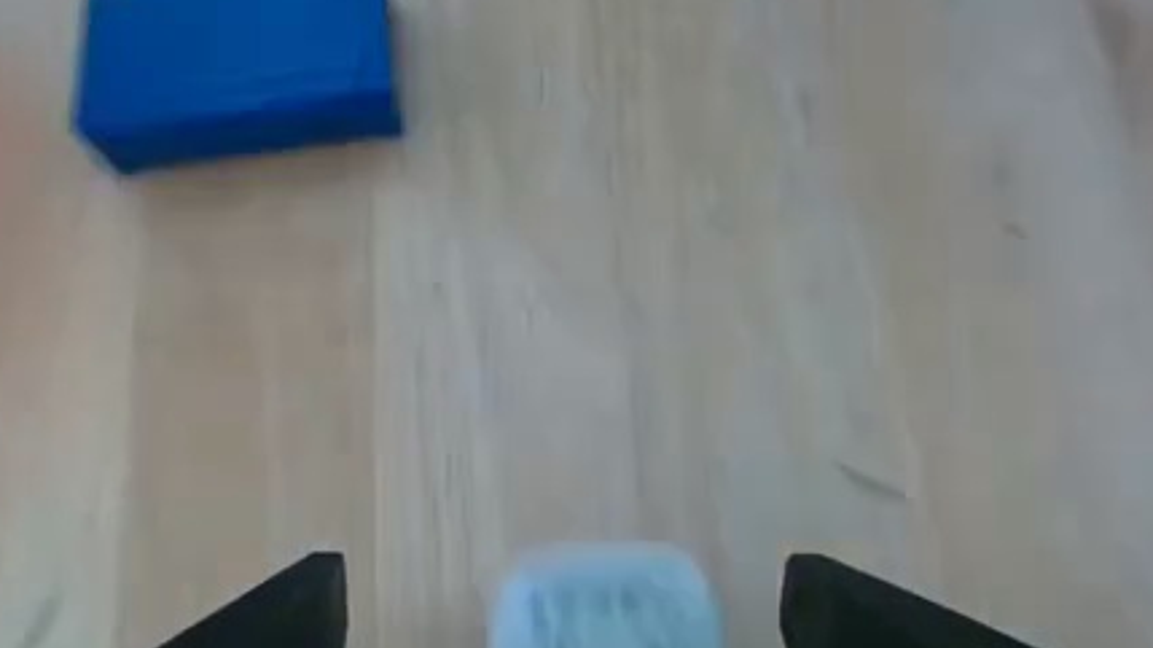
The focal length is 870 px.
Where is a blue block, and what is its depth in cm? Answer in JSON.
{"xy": [235, 49], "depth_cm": 16.3}
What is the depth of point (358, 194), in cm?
16.9
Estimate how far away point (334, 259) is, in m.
0.17
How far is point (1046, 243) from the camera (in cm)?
15.0
